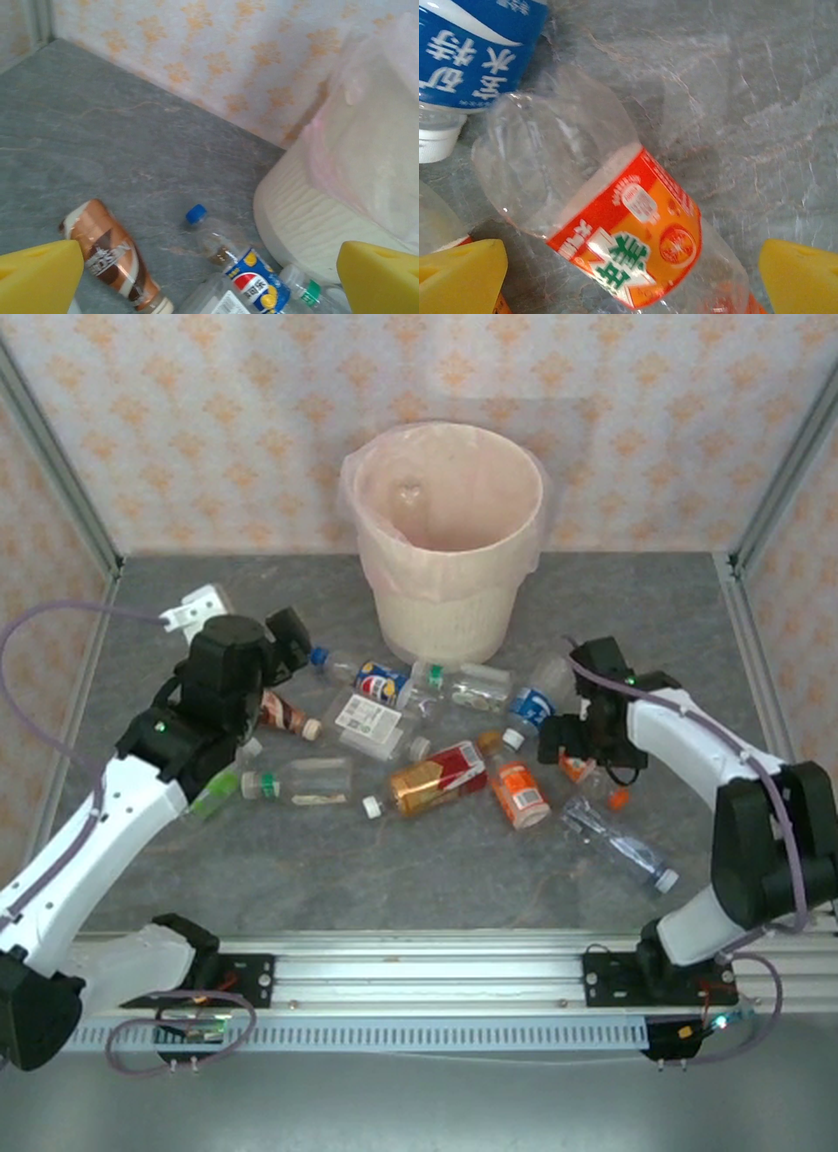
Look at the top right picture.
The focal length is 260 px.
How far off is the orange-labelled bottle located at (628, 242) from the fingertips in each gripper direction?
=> left by 1 millimetre / up by 8 millimetres / back by 4 millimetres
